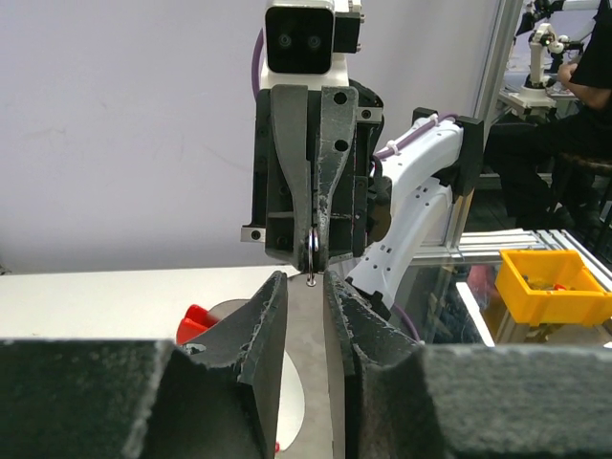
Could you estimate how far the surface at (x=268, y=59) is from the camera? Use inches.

9.1 in

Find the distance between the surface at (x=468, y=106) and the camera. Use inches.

26.2 in

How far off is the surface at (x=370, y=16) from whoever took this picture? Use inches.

22.8 in

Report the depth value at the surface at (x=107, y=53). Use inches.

22.8 in

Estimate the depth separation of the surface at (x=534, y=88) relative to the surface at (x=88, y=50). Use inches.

44.3 in

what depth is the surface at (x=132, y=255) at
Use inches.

32.2 in

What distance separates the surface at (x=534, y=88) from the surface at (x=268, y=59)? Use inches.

74.9 in

